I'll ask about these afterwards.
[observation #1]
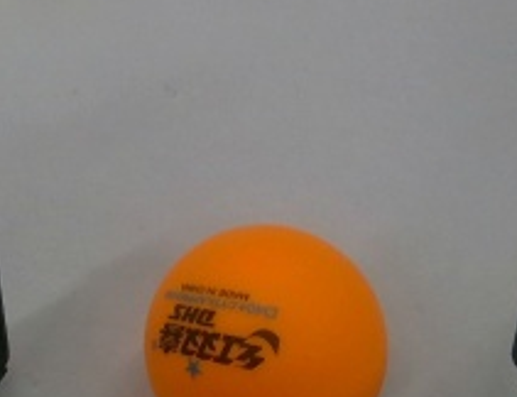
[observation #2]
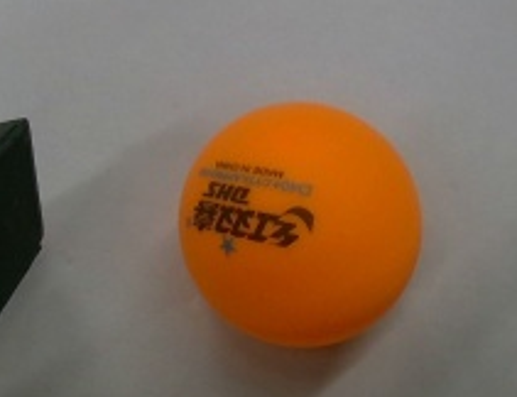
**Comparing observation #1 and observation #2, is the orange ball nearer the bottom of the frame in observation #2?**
no

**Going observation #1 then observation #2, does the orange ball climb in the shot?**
yes

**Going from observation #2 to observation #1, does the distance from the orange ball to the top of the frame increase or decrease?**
increase

